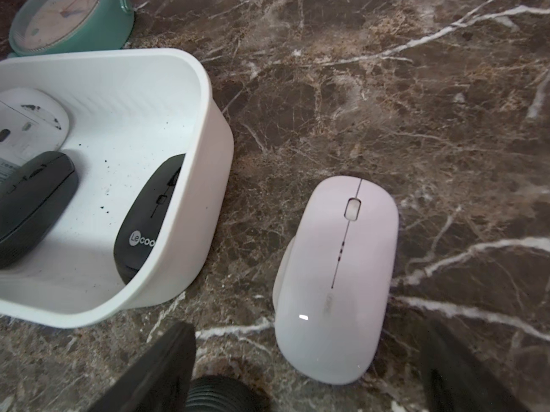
whats the distance to the white mouse at 331,286 from the gripper fingers
(Unit: cm)
=> 5.7 cm
From the fingertips, how would one move along the gripper's axes to arrive at the green alarm clock in cm?
=> left by 24.4 cm / up by 9.6 cm / forward by 28.1 cm
How long is a straight line from the fingertips to the black mouse at 15,215 in cm?
=> 26.0 cm
